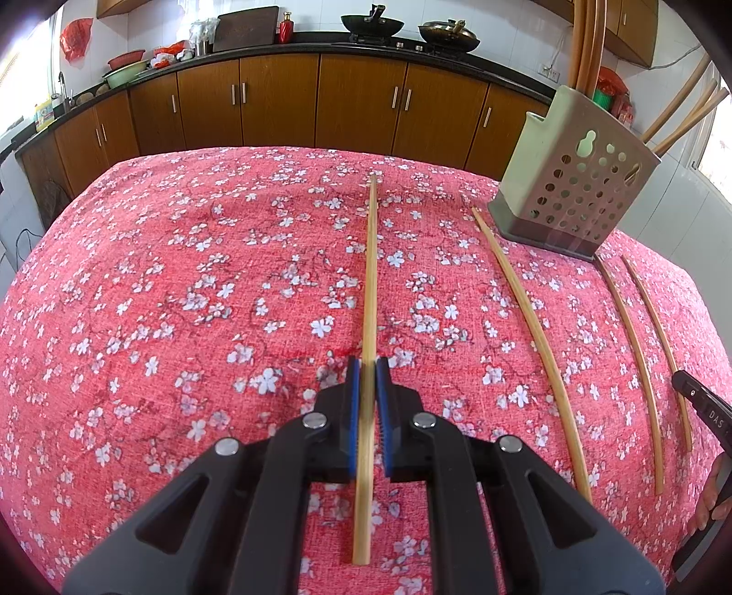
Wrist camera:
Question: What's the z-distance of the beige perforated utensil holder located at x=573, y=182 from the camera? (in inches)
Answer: 6.5 in

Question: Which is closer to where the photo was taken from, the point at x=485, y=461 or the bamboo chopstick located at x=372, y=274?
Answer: the point at x=485, y=461

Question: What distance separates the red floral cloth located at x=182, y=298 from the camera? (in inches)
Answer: 5.4 in

